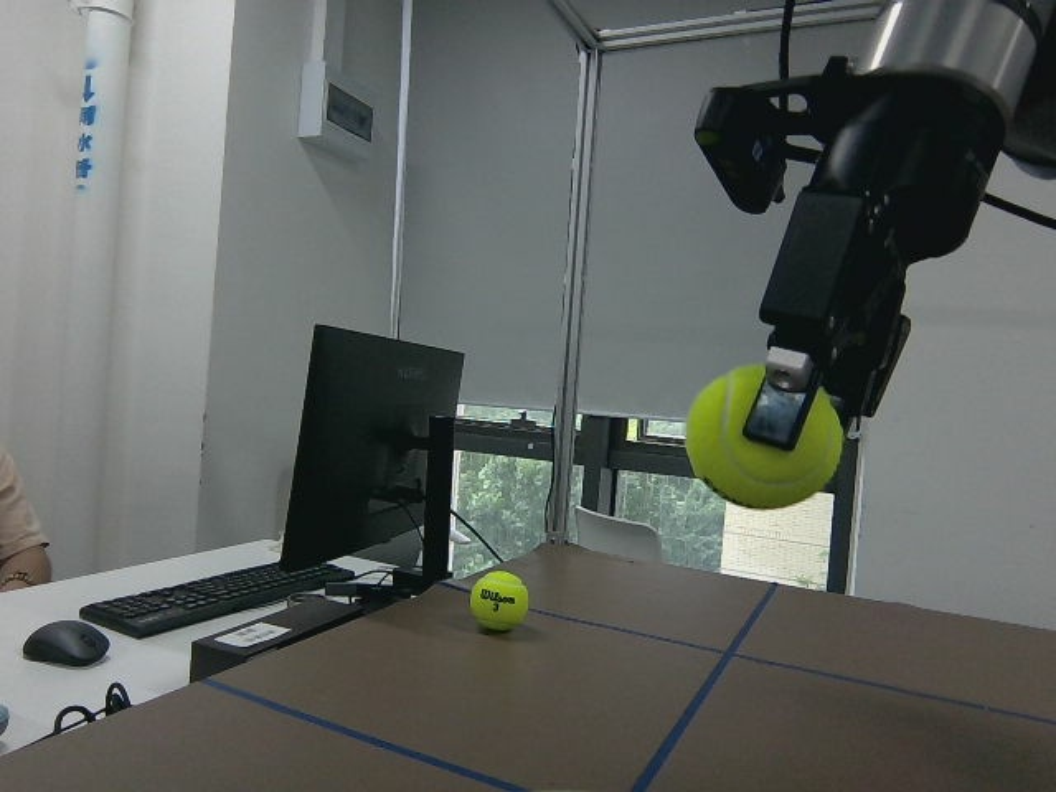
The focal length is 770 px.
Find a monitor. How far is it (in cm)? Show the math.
Location: (375, 444)
Endpoints: (366, 549), (394, 339)
Apparent span = sqrt((394 - 366)^2 + (549 - 339)^2) = 212 px
Real span: about 31.4 cm
Distance from the camera = focal length * real span / apparent span = 770 * 31.4 / 212 = 114.0 cm
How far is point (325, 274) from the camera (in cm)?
265.7
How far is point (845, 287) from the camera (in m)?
0.325
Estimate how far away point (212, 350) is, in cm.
222.6
